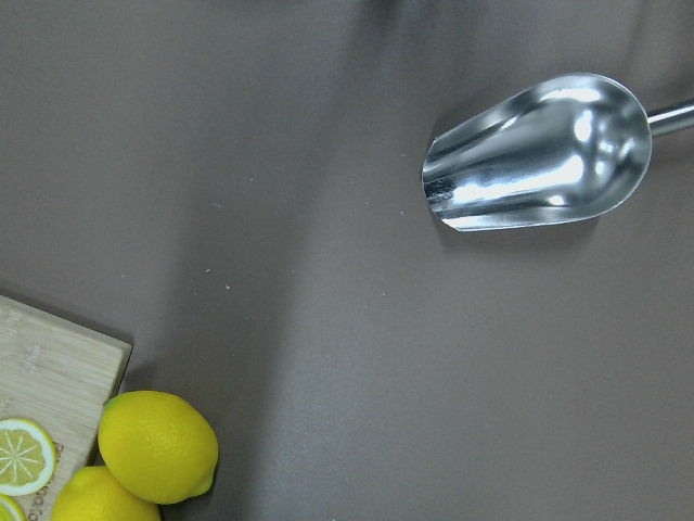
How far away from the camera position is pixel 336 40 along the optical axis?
370 millimetres

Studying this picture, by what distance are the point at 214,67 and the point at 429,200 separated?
18.7 cm

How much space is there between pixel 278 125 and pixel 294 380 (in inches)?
7.60

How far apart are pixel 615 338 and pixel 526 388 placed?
3.03 inches

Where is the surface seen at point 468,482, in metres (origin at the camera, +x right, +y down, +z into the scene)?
(0.093, 0.173, 0.387)

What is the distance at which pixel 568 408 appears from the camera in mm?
383

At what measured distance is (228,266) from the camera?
1.246ft

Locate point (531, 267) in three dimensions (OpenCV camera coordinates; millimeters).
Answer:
(138, 6, 378)

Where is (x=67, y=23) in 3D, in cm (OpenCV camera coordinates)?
(-20.9, -17.5, 37.1)

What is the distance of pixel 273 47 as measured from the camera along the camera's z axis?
1.216 feet

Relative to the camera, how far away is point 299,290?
0.380 metres

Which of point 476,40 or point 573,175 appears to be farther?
point 476,40

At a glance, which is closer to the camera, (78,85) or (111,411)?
(111,411)

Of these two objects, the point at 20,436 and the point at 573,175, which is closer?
the point at 573,175

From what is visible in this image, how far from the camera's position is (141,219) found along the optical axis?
379mm

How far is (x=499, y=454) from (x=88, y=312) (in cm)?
33.3

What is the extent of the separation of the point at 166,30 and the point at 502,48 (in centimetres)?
24.9

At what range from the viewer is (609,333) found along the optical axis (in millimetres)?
380

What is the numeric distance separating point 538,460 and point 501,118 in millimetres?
258

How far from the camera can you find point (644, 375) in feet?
1.251

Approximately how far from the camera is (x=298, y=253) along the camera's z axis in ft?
1.242
